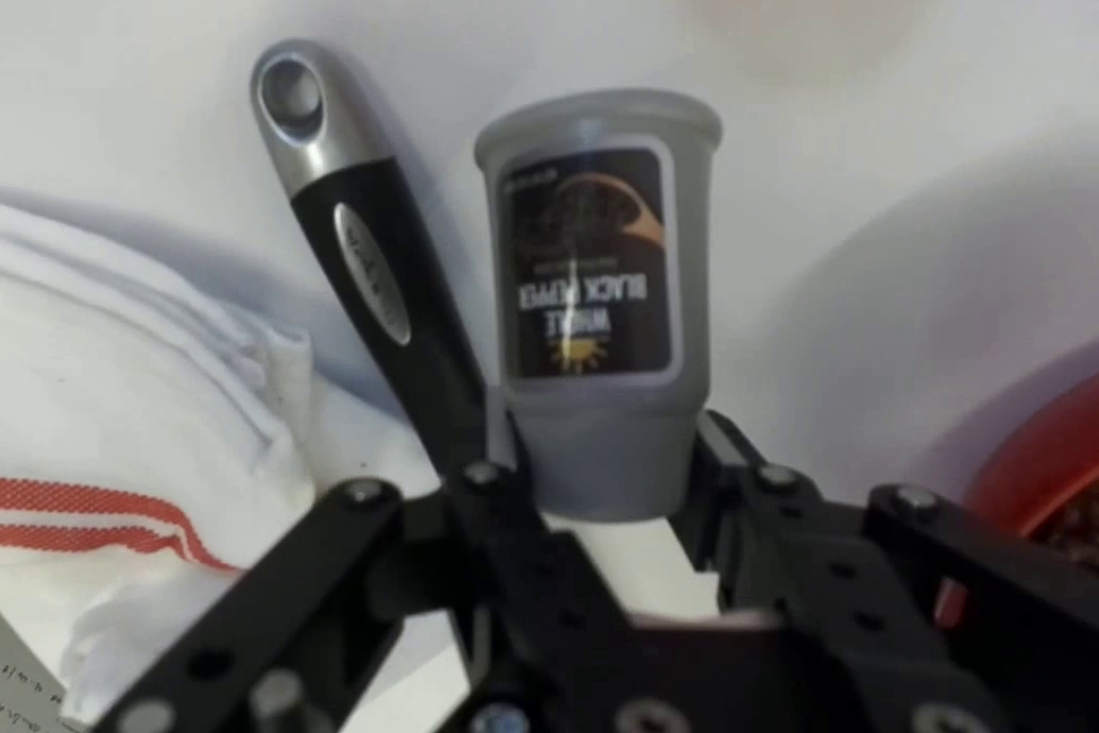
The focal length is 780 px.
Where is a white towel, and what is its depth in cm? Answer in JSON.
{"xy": [91, 418], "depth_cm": 22.2}
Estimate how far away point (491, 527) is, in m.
0.113
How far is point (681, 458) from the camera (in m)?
0.137
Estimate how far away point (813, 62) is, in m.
0.185
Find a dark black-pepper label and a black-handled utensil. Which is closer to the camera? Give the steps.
Dark black-pepper label: pixel (587, 306), depth ≈ 12.6 cm
Black-handled utensil: pixel (327, 145), depth ≈ 19.0 cm
Depths: 12.6 < 19.0
Answer: dark black-pepper label
